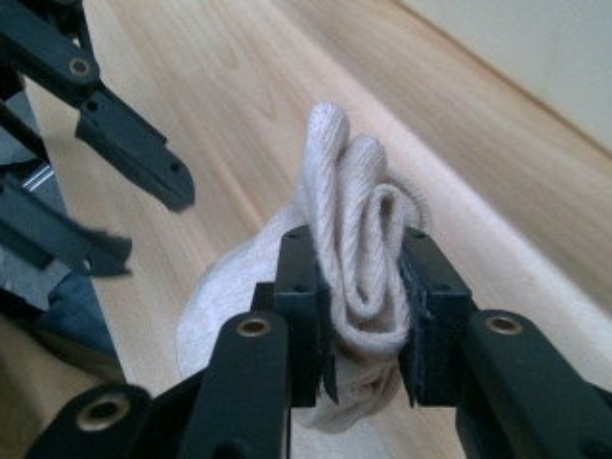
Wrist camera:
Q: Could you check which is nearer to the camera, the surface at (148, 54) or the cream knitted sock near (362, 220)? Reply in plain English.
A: In the depth comparison of the surface at (148, 54) and the cream knitted sock near (362, 220), the closer one is the cream knitted sock near (362, 220).
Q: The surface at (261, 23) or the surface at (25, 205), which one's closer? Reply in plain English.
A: Comparing the surface at (25, 205) and the surface at (261, 23), the smaller distance from the camera belongs to the surface at (25, 205).
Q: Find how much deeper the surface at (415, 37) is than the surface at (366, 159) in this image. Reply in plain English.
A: The front-to-back separation from the surface at (366, 159) back to the surface at (415, 37) is 4.4 inches.
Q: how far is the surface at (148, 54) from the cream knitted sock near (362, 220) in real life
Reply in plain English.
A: The straight-line distance between the cream knitted sock near (362, 220) and the surface at (148, 54) is 9.4 inches.
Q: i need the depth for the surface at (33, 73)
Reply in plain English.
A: Along the camera's viewing axis, the surface at (33, 73) is 4.8 inches out.
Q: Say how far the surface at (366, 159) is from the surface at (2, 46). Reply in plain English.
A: A string stretched from the surface at (366, 159) to the surface at (2, 46) would measure 4.1 inches.
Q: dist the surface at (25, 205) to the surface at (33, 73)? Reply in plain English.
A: A string stretched from the surface at (25, 205) to the surface at (33, 73) would measure 1.7 inches.
